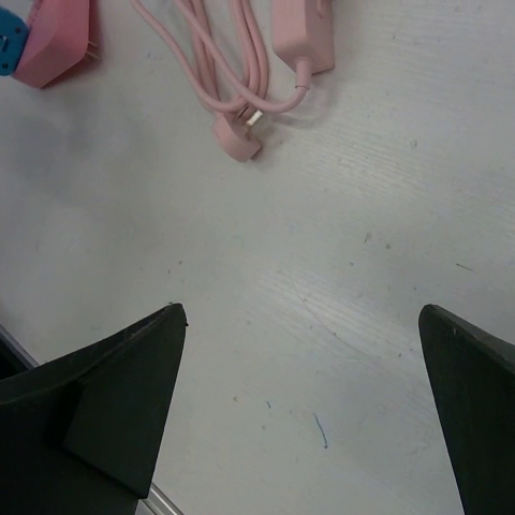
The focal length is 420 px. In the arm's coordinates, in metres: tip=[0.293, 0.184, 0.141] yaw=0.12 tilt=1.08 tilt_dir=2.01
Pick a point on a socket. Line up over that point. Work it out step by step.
Socket: pixel (56, 43)
Spot straight below the gripper: (410, 314)
Gap right in the picture ≈ -0.313 m
Gap up in the picture ≈ 0.254 m
Picture right, in the arm's axes = (cos(yaw), sin(yaw)) = (cos(0.12), sin(0.12)) = (0.993, 0.120)
Picture up, in the arm's axes = (-sin(yaw), cos(yaw)) = (-0.120, 0.993)
Move = gap right × picture right + gap up × picture up = -0.313 × (0.993, 0.120) + 0.254 × (-0.120, 0.993) = (-0.341, 0.215) m
Target = tip + move = (0.293, 0.184) + (-0.341, 0.215) = (-0.048, 0.399) m
Distance to move = √((-0.341)² + 0.215²) = 0.403 m
Already lined up (within 0.02 m)? 0.403 ≥ 0.02, so no
